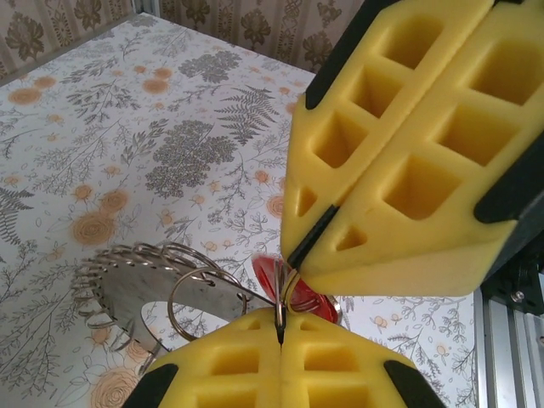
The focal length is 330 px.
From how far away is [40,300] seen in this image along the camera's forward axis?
1.010 ft

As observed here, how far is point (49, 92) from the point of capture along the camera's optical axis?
1.604 ft

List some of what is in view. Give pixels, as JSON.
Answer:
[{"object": "keyring", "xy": [209, 269]}, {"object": "keys", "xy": [106, 285]}]

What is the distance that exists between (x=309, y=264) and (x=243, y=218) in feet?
1.125

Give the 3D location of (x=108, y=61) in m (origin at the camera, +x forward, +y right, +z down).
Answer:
(0.562, -0.285, -0.245)

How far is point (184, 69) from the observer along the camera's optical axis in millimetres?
587

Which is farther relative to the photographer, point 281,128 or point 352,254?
point 281,128

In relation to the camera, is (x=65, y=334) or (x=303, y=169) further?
(x=65, y=334)

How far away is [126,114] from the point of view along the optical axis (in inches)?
19.18

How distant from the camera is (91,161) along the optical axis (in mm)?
421

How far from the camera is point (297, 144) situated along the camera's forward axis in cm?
7.5

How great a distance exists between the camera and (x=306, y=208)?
73 mm

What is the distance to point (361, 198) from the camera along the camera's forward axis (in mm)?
63

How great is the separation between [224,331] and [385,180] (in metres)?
0.049

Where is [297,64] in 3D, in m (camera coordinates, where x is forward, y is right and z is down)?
(0.713, 0.050, -0.303)

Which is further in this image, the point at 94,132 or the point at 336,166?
the point at 94,132

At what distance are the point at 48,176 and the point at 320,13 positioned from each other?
539mm

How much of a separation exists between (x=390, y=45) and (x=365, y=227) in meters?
0.039
